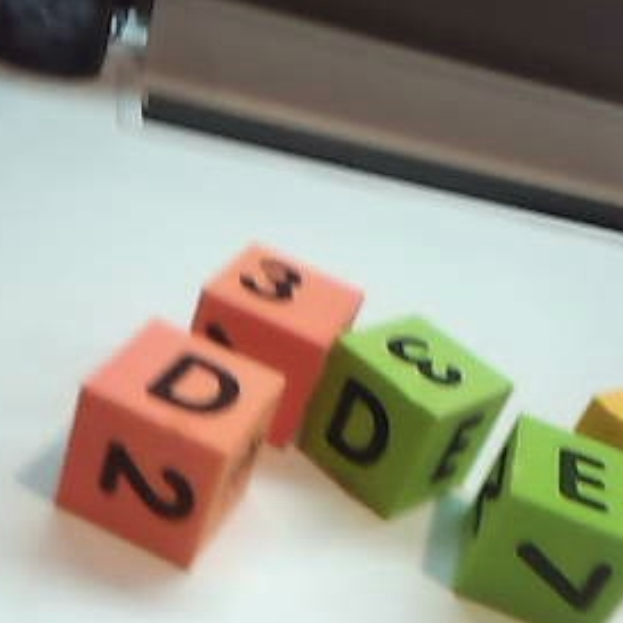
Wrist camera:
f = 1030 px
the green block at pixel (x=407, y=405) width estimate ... 68 millimeters
